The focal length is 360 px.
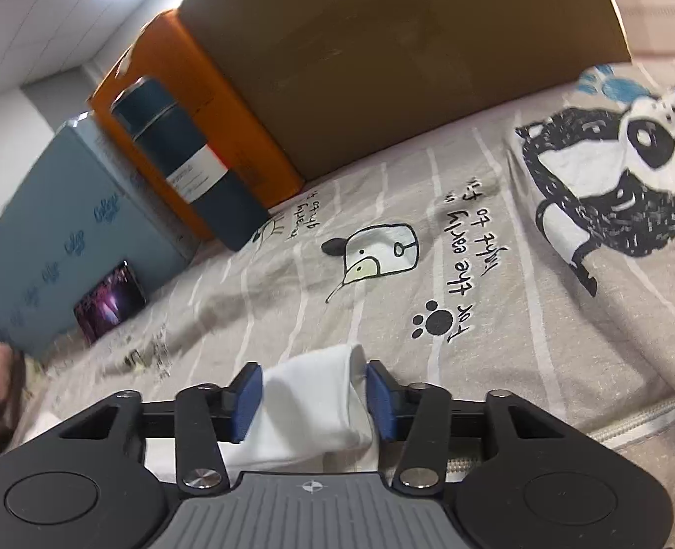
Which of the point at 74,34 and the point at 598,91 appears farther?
the point at 74,34

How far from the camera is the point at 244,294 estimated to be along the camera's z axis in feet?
0.84

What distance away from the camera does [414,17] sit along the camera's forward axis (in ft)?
0.91

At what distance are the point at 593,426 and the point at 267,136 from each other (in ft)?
1.34

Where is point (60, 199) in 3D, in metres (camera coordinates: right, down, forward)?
(-0.385, -0.109, 0.404)

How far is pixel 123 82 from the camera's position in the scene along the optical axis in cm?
36.0

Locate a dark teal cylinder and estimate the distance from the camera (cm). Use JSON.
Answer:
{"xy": [194, 165], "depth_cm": 34.9}

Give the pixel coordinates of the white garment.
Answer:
(312, 414)

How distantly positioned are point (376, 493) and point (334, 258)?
7.21 inches

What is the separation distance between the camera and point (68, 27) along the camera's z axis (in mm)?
2090

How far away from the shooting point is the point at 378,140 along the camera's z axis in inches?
15.00

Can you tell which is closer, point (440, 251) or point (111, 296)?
point (440, 251)

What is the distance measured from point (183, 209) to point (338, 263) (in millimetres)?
351

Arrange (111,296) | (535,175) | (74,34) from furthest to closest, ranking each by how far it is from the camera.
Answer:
(74,34)
(111,296)
(535,175)

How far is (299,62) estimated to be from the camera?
335mm

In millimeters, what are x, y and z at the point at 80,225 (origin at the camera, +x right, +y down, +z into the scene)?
(-361, -72, 429)

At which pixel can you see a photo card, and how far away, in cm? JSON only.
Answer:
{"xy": [110, 306], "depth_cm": 46.6}

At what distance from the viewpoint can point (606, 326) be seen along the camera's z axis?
0.11m

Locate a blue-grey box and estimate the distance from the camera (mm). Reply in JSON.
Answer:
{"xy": [74, 230], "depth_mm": 430}

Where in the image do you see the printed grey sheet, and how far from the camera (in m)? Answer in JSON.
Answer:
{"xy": [496, 349], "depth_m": 0.134}

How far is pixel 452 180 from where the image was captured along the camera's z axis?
0.817 feet

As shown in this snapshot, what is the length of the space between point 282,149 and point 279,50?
4.75 inches

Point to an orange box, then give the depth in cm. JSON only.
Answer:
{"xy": [203, 117], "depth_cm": 37.9}
